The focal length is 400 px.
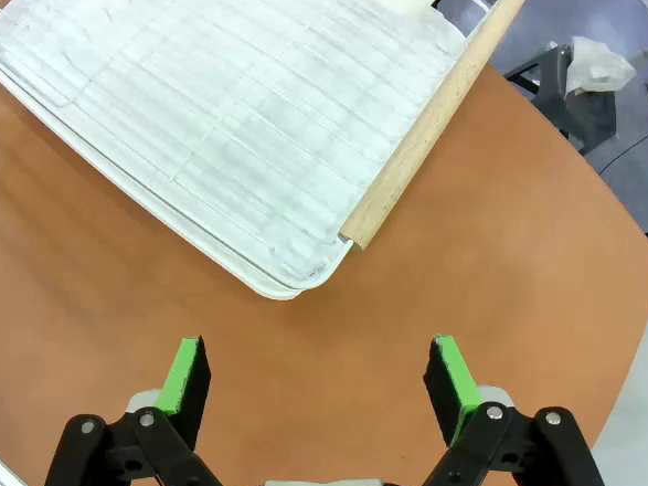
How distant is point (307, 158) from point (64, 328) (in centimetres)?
24.1

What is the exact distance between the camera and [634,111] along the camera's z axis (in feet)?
4.384

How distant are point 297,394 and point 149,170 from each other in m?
0.210

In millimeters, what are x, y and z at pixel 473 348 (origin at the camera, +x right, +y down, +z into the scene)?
(130, 92, 326)

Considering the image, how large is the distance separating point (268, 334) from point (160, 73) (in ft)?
0.771

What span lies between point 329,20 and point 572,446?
1.212 ft

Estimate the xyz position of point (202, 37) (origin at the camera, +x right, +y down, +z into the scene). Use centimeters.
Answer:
(-10.8, -18.2, 31.3)

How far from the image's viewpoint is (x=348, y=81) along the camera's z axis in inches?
12.97

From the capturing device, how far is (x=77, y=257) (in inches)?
10.93

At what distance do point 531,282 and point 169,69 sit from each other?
37.9cm

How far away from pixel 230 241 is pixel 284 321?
0.241 ft

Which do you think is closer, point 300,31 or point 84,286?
point 84,286

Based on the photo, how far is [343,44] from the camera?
1.094 feet

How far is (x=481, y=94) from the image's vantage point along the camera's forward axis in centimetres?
35.5

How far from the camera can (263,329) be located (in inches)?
11.72

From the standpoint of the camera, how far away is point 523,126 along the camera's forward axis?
36.1cm

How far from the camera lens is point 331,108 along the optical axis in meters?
0.323

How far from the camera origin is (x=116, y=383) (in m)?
0.273

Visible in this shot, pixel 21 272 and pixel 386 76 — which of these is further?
pixel 386 76

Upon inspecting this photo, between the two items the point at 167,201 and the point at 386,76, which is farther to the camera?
the point at 386,76

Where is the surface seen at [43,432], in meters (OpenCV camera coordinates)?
(-0.239, 0.161, 0.254)
